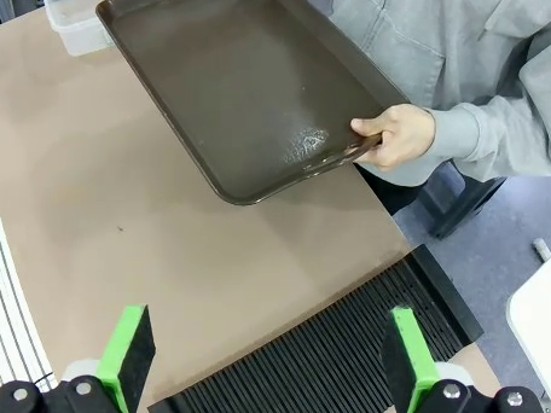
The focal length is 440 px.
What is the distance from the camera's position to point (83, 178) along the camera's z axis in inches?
27.10

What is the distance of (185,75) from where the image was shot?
556mm

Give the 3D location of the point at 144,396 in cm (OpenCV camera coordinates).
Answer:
(-18.3, 27.0, 55.8)

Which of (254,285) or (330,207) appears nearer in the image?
(254,285)

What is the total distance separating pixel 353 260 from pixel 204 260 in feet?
0.772

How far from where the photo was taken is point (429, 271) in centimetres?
67.0

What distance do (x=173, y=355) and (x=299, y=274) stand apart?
22.6 cm

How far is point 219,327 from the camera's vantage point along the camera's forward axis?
616mm

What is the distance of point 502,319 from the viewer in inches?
64.80

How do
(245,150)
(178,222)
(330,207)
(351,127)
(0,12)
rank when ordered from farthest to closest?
(0,12), (330,207), (178,222), (351,127), (245,150)

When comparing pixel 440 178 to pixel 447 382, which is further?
pixel 440 178

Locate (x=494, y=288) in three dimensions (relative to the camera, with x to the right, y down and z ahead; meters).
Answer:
(0.946, 0.355, 1.703)

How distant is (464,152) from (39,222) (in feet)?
2.151

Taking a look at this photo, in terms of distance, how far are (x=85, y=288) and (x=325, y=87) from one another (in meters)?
0.460

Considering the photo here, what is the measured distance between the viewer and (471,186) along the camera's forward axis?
4.911 feet

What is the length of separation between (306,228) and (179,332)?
0.259 m

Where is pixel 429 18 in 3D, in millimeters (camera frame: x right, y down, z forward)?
(229, -274, 575)

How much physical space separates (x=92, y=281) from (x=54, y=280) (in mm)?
62

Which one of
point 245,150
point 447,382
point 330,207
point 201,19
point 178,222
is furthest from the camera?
point 330,207

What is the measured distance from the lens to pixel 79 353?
1.868ft

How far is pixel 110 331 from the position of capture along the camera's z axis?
0.589 meters

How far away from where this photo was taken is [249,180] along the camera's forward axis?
1.646 ft

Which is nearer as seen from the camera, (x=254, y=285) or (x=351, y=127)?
(x=351, y=127)
